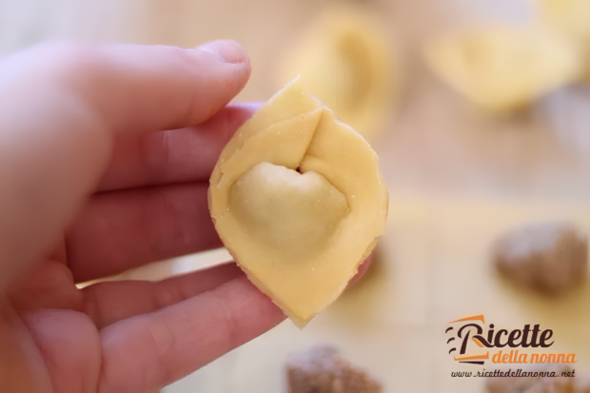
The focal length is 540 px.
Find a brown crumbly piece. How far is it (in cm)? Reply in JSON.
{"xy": [543, 256], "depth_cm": 16.6}
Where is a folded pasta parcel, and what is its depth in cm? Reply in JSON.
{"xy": [299, 203], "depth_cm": 11.9}
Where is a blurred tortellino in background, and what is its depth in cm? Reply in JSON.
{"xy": [503, 65], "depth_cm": 18.2}
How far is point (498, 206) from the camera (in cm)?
17.7
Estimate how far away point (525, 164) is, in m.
0.179
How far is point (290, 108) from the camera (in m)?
0.122
